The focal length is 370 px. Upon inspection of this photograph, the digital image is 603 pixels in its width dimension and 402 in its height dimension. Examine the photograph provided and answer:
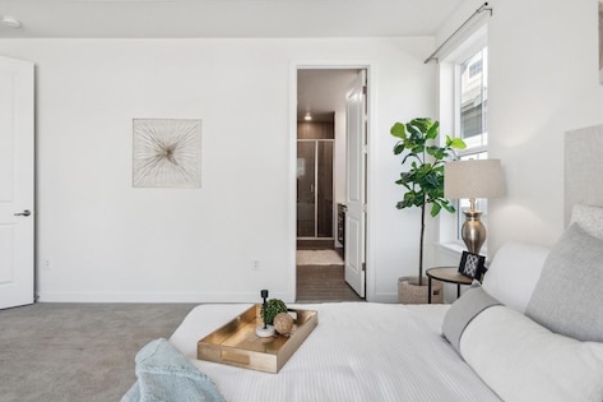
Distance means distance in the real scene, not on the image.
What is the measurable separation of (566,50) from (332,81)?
3440 millimetres

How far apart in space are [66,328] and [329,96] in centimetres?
459

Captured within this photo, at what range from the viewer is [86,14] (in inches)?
117

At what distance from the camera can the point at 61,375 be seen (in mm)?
2176

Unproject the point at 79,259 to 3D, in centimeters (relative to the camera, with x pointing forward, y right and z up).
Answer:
(359, -220, -58)

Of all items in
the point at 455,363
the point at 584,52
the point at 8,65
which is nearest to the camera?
the point at 455,363

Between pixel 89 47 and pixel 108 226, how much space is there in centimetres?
178

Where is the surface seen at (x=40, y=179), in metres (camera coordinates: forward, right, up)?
(3.54, -2.59, 0.22)

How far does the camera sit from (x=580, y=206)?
1.58m

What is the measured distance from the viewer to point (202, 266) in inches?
144

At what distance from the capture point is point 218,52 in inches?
139

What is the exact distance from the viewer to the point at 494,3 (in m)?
2.45

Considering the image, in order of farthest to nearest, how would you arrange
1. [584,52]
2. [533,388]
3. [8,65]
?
[8,65] → [584,52] → [533,388]

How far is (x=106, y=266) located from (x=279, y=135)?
2.14m

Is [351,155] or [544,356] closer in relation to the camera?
[544,356]

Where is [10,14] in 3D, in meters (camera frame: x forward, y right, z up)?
(2.96, -2.47, 1.58)

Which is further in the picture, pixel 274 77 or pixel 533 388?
pixel 274 77

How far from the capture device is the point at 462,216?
3.47 meters

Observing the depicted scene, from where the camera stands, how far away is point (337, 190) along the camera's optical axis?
7122 millimetres

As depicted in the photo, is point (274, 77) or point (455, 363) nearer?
point (455, 363)

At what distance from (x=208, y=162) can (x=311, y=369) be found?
8.93 ft

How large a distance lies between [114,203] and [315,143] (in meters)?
4.57

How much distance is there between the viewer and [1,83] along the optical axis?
3221mm
